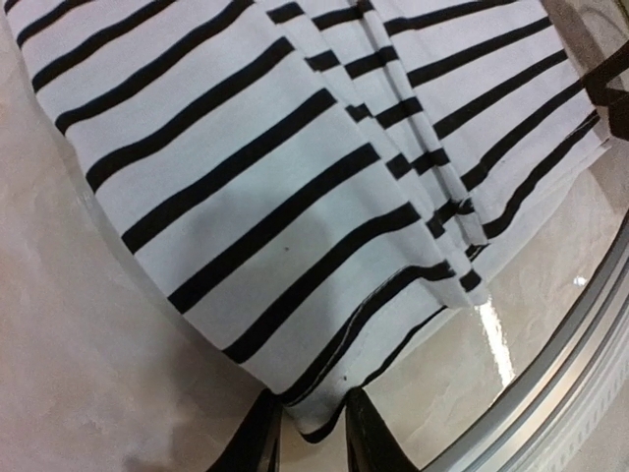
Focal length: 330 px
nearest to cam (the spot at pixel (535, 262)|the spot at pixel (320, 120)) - the spot at pixel (320, 120)
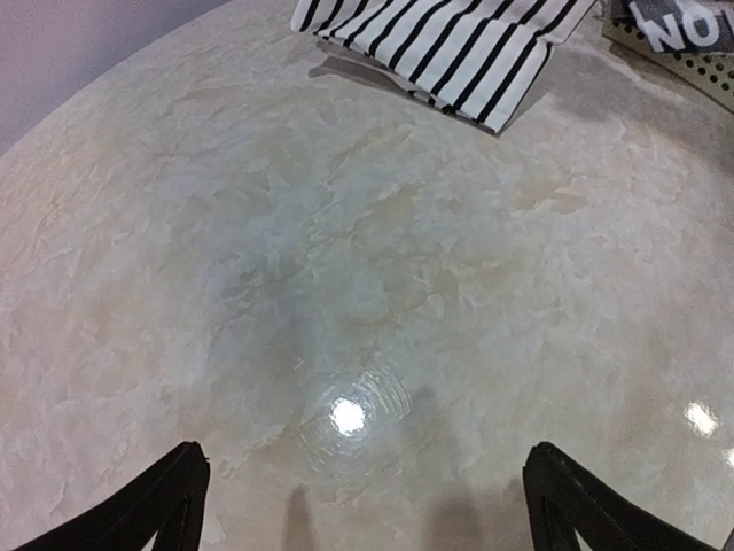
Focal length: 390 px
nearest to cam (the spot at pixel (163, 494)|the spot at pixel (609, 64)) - the spot at pixel (163, 494)
